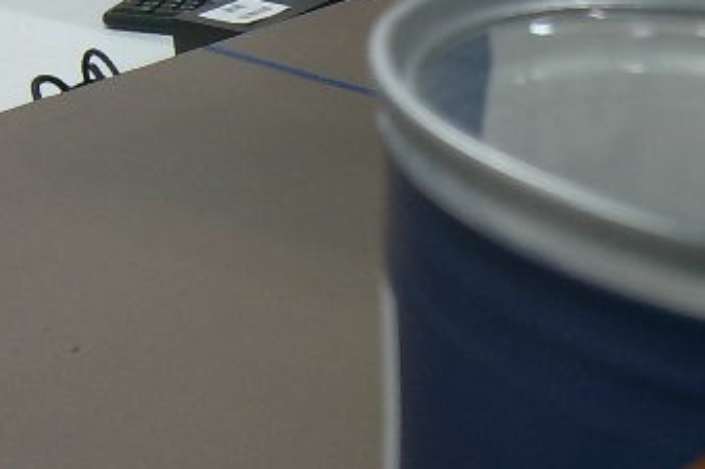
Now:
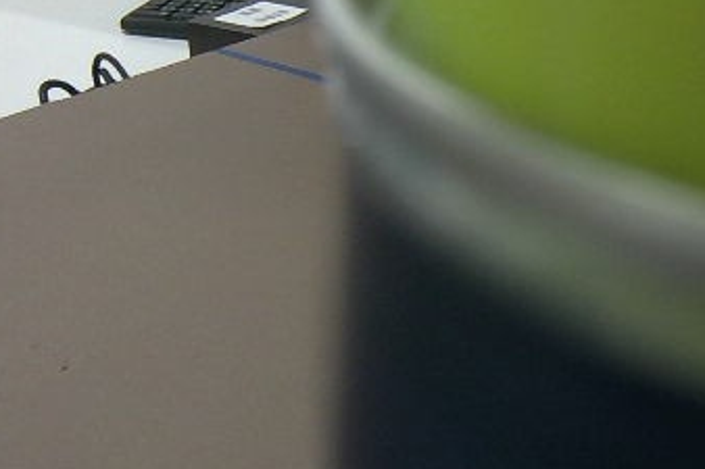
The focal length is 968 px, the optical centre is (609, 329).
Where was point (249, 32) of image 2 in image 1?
[233, 28]
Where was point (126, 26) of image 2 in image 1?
[109, 21]
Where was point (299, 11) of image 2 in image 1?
[281, 8]
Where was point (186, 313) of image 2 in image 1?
[187, 299]
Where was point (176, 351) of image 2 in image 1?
[179, 333]
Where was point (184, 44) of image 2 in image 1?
[168, 40]
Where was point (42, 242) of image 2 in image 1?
[46, 232]
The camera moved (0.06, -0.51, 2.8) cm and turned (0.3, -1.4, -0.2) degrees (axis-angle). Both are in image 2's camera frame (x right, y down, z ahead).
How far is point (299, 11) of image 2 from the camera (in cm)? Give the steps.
Same point in image 1: (281, 8)
Lens distortion: small
Without the rotation = (281, 8) rotated by (-0.3, 1.4, 0.2) degrees = (309, 15)
Parallax in x = 309 - 299 = 10 px
Pixels from centre = 309 - 609 = -300 px
Depth = (focal length * move right - pixels from centre * move ahead) / parallax = (968 * 0.06 - (-300) * 2.8) / 10 = (58.08 - (-840)) / 10 = 898.08 / 10 = 89.8 cm
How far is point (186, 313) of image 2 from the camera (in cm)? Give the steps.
Same point in image 1: (187, 299)
Lens distortion: small
Without the rotation = (187, 299) rotated by (-0.3, 1.4, 0.2) degrees = (215, 303)
Parallax in x = 215 - 186 = 29 px
Pixels from centre = 215 - 609 = -394 px
Depth = (focal length * move right - pixels from centre * move ahead) / parallax = (968 * 0.06 - (-394) * 2.8) / 29 = (58.08 - (-1103.2)) / 29 = 1161.28 / 29 = 40.0 cm
